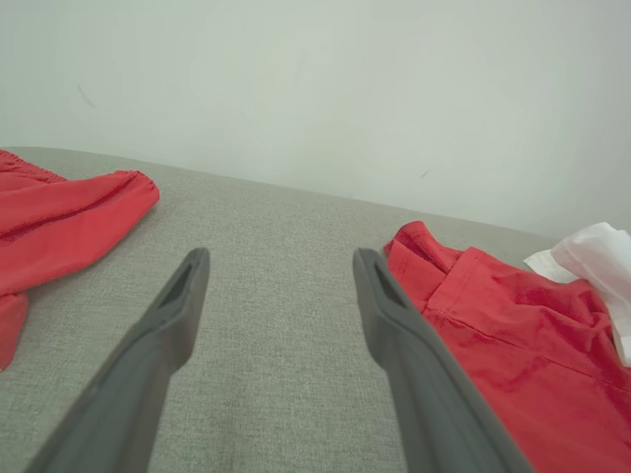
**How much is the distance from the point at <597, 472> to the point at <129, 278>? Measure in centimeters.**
Best guess: 31.9 centimeters.

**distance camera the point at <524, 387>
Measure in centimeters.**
Roughly 26.4 centimeters from the viewpoint.

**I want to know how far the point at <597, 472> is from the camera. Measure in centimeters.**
Estimated at 23.1 centimeters.

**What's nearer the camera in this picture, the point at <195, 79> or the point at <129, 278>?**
Closer: the point at <129, 278>

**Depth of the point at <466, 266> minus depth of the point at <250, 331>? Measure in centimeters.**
Approximately 12.5 centimeters.

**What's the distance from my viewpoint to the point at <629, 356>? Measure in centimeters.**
Approximately 28.1 centimeters.

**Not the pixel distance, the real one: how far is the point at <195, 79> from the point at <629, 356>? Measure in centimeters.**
That's roughly 56.6 centimeters.

